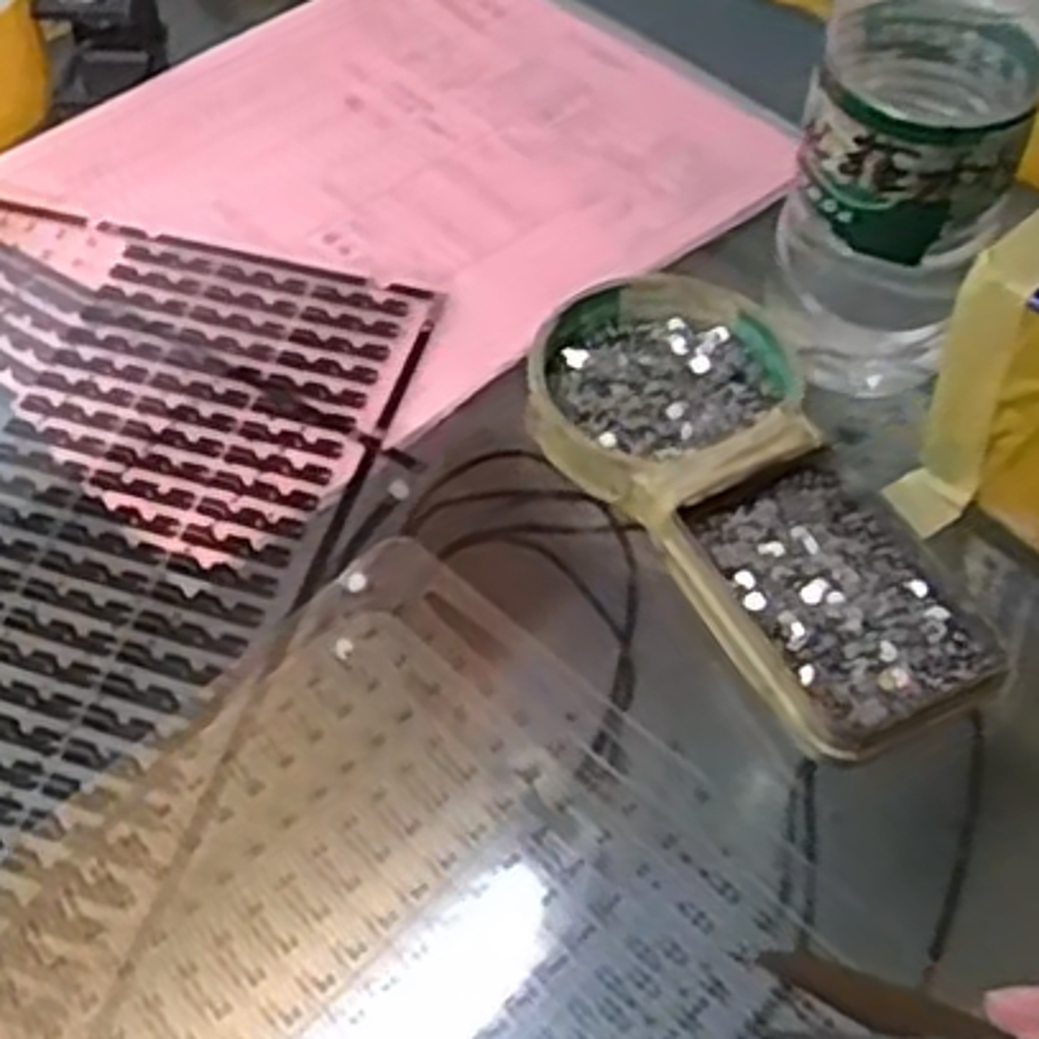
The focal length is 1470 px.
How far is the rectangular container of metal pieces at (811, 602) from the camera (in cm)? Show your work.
Edge pixels: (731, 485), (923, 727)
Physical size: about 8.6 cm
Size in the image = sqrt((923 - 731)^2 + (727 - 485)^2) = 309 px
Distance = focal length * physical size / size in the image = 1470 * 8.6 / 309 = 40.9 cm
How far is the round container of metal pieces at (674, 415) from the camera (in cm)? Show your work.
Edge pixels: (536, 446), (777, 334)
Physical size: about 8.2 cm
Size in the image = sqrt((777 - 536)^2 + (446 - 334)^2) = 266 px
Distance = focal length * physical size / size in the image = 1470 * 8.2 / 266 = 45.3 cm
